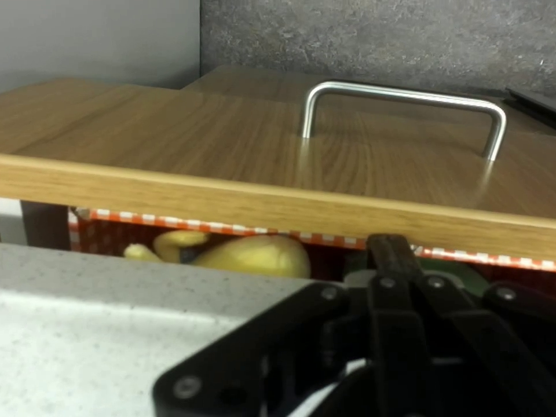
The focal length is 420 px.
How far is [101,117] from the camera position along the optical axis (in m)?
0.225

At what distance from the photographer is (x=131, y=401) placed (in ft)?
0.533

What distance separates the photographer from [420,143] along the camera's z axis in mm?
235

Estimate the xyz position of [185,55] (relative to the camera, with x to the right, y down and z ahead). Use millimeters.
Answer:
(-175, -290, 822)

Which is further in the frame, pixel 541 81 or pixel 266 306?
pixel 541 81

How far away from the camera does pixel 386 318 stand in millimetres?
101

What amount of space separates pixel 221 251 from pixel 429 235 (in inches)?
3.67

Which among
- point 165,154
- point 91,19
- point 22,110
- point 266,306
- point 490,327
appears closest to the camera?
point 490,327

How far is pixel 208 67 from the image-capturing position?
93.9 centimetres

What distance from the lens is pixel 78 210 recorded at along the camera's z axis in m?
0.202

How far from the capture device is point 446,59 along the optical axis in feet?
2.851

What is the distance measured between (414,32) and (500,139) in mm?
739

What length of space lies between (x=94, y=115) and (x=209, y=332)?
13.9 centimetres

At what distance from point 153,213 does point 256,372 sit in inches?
3.77

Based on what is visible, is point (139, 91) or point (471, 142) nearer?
point (471, 142)

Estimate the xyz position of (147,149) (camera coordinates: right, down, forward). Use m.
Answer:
(-0.056, -0.025, 0.187)

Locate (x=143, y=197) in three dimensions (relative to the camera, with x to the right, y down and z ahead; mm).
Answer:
(-51, -4, 168)

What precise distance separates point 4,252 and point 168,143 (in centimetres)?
7.6

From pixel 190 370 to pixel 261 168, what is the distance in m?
0.102

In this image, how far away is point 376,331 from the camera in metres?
0.096

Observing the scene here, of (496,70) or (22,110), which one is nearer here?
(22,110)

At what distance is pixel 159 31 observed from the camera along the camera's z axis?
0.683 meters

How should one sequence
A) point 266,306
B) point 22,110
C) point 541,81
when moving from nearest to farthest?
1. point 266,306
2. point 22,110
3. point 541,81
